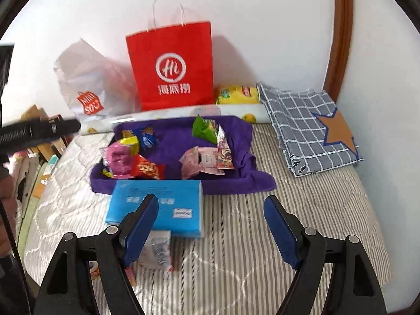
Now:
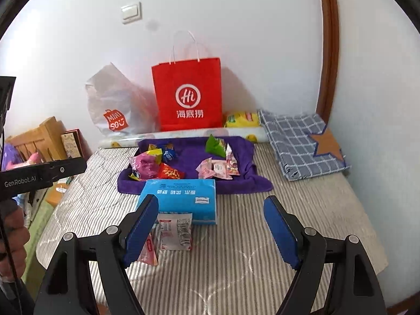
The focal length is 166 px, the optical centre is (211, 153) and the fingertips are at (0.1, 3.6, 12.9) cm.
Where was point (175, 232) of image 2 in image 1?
[151, 252]
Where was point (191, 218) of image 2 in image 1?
[169, 236]
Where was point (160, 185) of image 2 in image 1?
[131, 189]
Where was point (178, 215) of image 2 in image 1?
[153, 232]
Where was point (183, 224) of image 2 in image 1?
[159, 244]
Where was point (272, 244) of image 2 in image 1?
[271, 262]
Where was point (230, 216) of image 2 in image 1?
[221, 226]
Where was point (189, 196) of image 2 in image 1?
[165, 207]
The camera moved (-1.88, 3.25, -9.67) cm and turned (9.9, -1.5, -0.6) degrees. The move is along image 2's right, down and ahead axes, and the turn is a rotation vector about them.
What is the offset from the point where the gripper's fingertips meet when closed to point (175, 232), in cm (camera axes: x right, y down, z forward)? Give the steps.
Same point in image 1: (151, 252)
Lens distortion: too large to triangulate
Depth ~ 26.7 cm
Right of the camera ~ -6.4 cm
Down from the camera ~ 14.0 cm
From the fingertips = (right, down, depth) - fingertips = (-6.4, 14.0, 26.7) - (0.1, 3.6, 12.9) = (-6.5, 10.4, 13.8) cm
Between the fingers? no
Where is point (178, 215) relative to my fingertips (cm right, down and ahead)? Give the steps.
Same point in image 1: (153, 232)
Lens distortion: too large to triangulate
Depth ~ 28.5 cm
Right of the camera ~ -6.0 cm
Down from the camera ~ 11.3 cm
From the fingertips = (right, down, depth) - fingertips = (-6.0, 11.3, 28.5) - (0.1, 3.6, 12.9) = (-6.1, 7.7, 15.6) cm
Between the fingers? no
